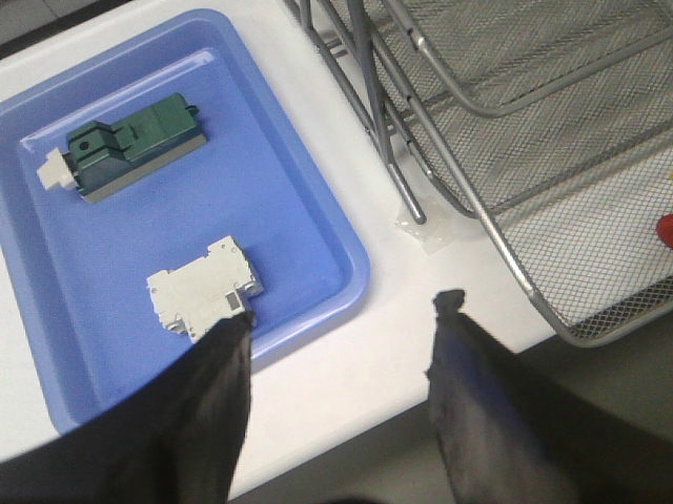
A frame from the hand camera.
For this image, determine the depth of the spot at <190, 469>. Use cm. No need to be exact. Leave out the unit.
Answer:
8
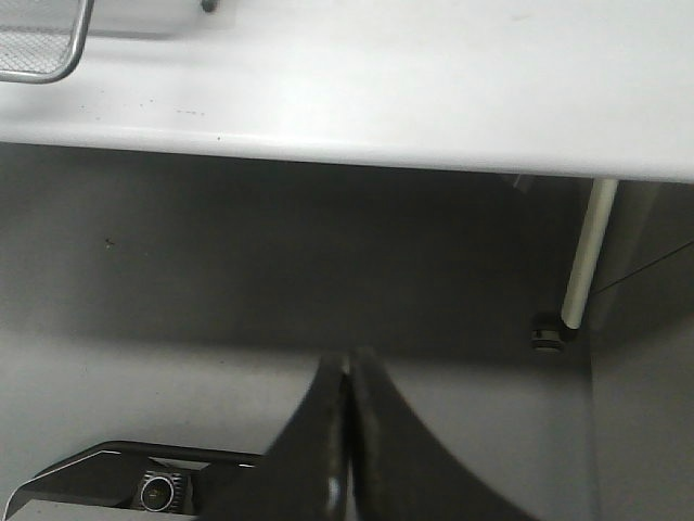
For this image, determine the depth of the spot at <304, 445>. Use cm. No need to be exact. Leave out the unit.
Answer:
8
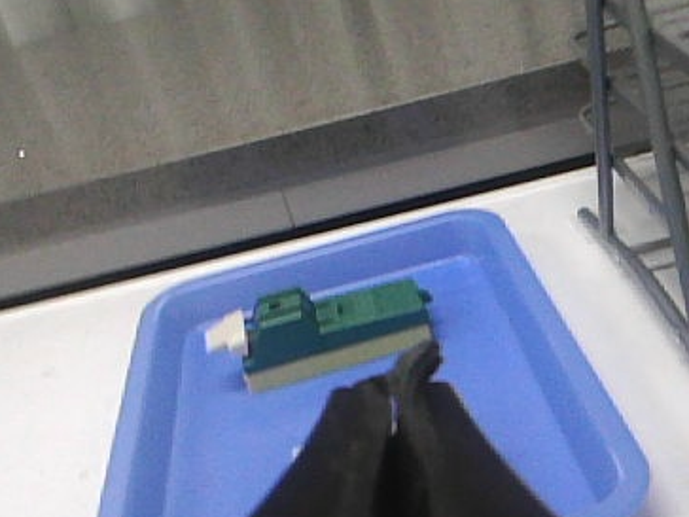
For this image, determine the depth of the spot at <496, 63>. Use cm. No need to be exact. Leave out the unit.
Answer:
73
